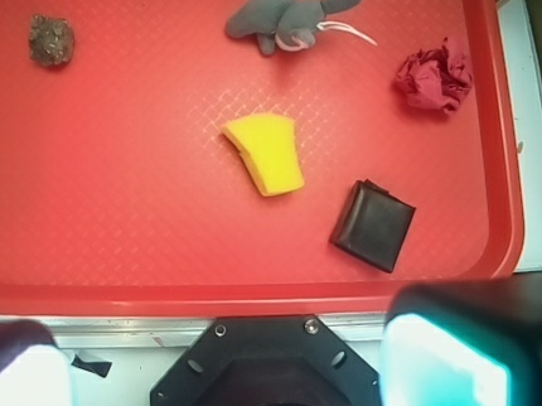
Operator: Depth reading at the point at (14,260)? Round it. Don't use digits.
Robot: Twenty-nine centimetres.
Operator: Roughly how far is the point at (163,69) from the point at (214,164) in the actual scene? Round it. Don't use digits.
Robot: Eight centimetres.
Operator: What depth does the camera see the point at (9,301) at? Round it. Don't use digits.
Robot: Twenty-seven centimetres.
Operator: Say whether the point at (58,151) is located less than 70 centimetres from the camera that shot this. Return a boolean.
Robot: True
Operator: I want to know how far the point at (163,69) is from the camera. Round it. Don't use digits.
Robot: Thirty-one centimetres.
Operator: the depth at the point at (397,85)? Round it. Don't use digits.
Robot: Thirty-three centimetres.
